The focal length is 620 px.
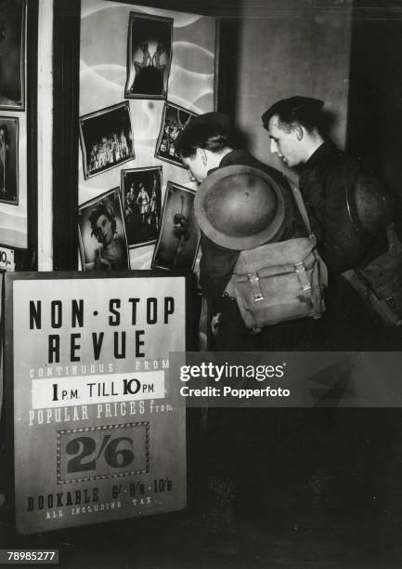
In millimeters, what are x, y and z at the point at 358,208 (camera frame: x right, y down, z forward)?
(660, -317, 2594)

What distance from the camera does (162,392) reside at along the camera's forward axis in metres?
2.51

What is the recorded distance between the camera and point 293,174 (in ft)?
8.63

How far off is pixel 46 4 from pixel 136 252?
39.5 inches

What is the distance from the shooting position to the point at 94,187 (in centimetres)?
250

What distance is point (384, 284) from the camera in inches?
103

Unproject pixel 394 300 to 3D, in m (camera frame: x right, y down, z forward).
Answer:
(0.82, 0.07, 2.62)

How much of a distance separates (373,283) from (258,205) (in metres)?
0.60

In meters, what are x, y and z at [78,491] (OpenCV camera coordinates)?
(-0.47, 0.79, 2.38)

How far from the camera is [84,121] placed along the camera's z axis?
2434mm

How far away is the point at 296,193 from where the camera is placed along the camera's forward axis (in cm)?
260

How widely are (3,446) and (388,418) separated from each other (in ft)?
5.28

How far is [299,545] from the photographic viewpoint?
2.47 m

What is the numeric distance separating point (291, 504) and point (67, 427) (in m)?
0.98

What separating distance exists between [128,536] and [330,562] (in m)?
0.79

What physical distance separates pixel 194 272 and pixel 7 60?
1.11m

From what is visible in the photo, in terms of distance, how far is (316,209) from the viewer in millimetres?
2590

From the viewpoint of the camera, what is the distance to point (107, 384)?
2.45 metres
